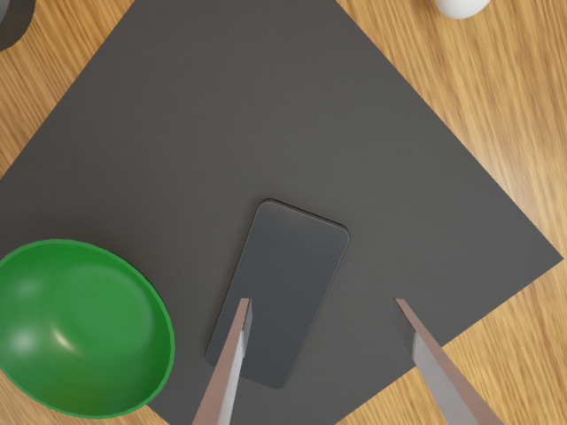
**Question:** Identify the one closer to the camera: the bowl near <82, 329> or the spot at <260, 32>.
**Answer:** spot at <260, 32>

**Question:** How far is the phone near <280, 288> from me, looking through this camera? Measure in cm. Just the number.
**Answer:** 24.8

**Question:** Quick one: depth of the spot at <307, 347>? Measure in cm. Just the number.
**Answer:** 26.7

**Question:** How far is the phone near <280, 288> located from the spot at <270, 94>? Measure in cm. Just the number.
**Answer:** 13.9

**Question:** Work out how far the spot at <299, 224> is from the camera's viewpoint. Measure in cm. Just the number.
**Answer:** 23.5

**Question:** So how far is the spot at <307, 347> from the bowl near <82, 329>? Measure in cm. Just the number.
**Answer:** 18.7

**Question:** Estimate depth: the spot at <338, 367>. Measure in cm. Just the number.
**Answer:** 26.9

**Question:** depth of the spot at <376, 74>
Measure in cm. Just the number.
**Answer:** 21.6

